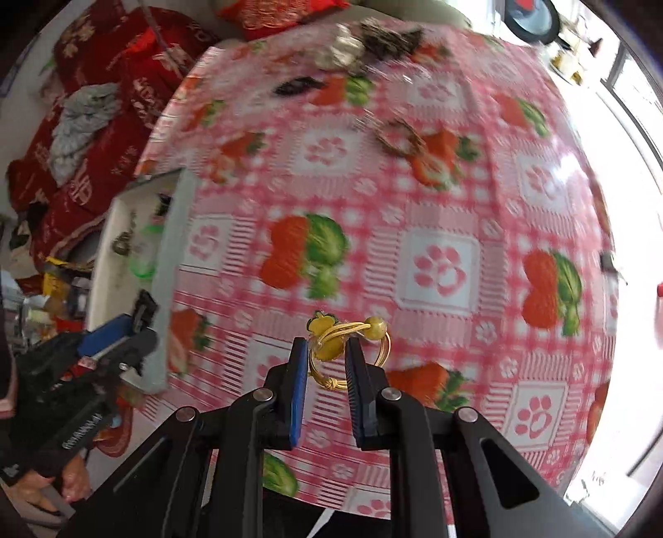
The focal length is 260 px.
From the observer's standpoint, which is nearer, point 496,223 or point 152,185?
point 496,223

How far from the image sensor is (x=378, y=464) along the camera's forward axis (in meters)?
0.183

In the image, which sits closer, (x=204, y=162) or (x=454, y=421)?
(x=454, y=421)

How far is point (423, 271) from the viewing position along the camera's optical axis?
8.23 inches

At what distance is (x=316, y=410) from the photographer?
21.0 cm

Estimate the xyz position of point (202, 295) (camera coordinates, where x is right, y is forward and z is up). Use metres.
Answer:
(-0.138, 0.265, -0.014)

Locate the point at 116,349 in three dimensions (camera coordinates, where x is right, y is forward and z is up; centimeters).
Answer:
(-13.9, 12.3, -4.5)

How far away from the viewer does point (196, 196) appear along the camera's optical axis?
0.302 meters

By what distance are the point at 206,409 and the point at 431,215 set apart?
1.016 feet

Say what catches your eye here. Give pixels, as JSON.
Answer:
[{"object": "yellow hair tie", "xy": [331, 352]}]

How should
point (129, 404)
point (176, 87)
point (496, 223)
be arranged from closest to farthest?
point (496, 223)
point (129, 404)
point (176, 87)

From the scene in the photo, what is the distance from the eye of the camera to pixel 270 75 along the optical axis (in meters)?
0.332

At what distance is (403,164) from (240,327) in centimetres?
23.6

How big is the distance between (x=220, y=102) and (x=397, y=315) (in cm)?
45.7

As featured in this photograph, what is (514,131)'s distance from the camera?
206mm

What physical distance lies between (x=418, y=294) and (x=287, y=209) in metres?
0.155

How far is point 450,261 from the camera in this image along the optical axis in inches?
8.04

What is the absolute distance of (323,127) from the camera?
270mm
